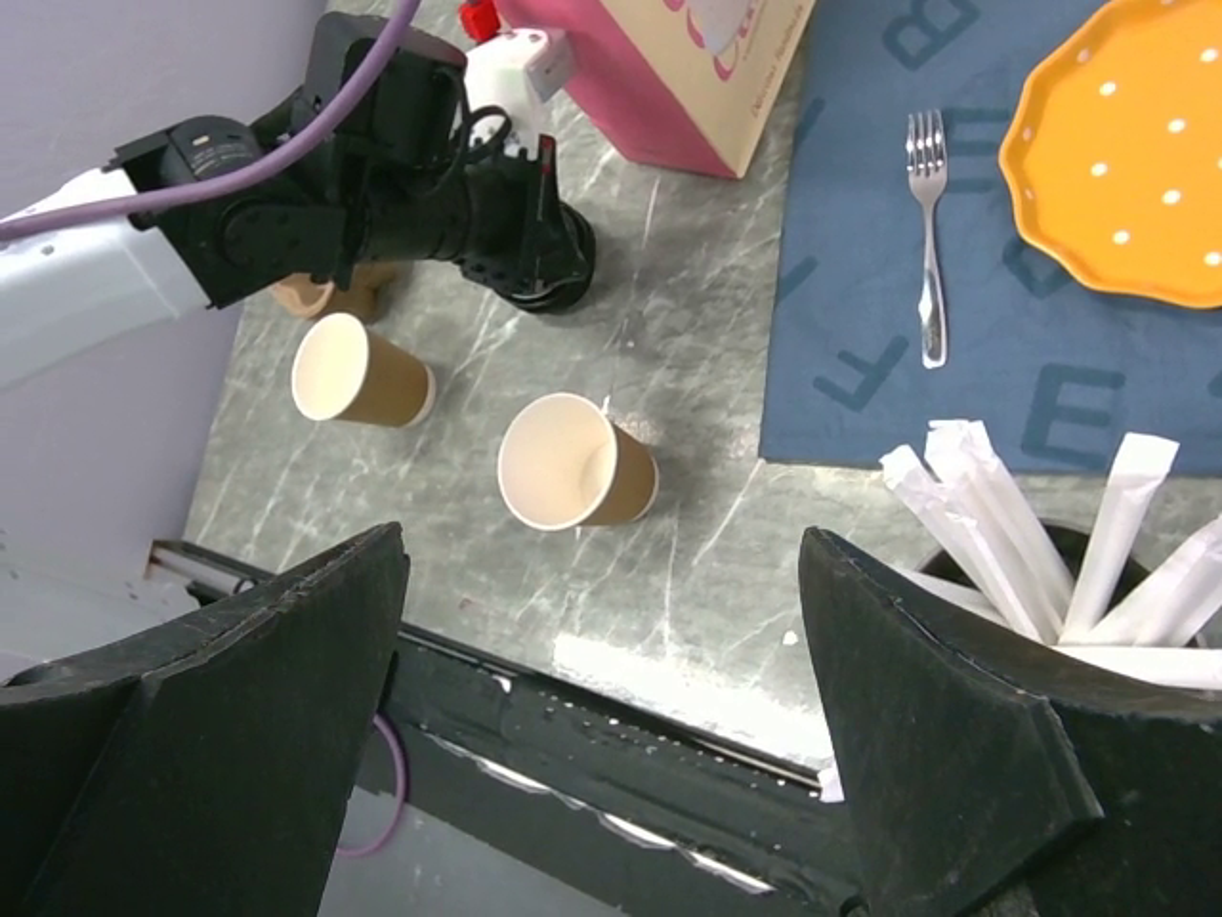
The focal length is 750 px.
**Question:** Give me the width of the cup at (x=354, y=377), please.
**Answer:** About 7.4 centimeters, judging by the image.

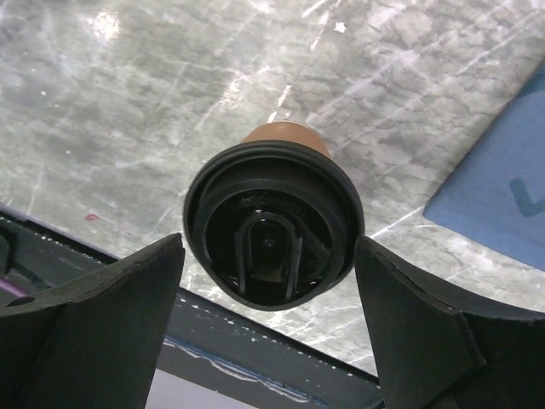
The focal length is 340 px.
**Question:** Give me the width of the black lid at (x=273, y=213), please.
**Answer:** About 8.4 centimeters, judging by the image.

